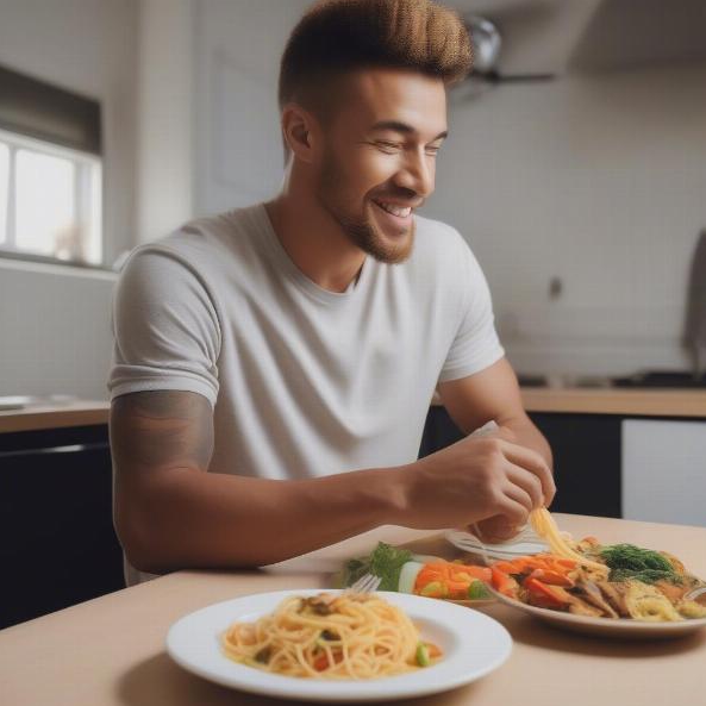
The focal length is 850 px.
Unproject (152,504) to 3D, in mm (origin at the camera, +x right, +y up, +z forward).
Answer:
(-238, -180, 1015)

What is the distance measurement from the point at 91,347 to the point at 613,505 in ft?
5.92

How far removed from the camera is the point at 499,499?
0.90 metres

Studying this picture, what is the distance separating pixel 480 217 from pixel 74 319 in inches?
69.9

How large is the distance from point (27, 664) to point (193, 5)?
10.0ft

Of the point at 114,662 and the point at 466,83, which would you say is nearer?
the point at 114,662

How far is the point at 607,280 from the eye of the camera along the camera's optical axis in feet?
11.3

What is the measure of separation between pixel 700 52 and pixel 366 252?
8.23 feet

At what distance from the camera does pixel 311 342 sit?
4.65 ft

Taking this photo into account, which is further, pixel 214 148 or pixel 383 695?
pixel 214 148

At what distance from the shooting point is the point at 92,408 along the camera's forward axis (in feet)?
7.24

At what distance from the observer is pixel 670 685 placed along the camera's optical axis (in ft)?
1.98

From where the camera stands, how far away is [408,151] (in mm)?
1305

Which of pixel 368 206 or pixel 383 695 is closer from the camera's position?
pixel 383 695

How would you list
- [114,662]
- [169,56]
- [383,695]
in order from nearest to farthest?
[383,695] → [114,662] → [169,56]

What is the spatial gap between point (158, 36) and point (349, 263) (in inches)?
85.6

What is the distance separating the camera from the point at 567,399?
2557 millimetres

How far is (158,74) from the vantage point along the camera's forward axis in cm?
323

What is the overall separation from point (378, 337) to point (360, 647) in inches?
36.7

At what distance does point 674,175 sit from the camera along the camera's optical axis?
10.9ft

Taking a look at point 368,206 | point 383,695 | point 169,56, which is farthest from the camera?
point 169,56

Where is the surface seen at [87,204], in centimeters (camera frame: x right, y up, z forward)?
(-96, 54, 309)

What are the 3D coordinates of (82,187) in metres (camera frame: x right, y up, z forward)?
(-0.98, 0.60, 3.08)
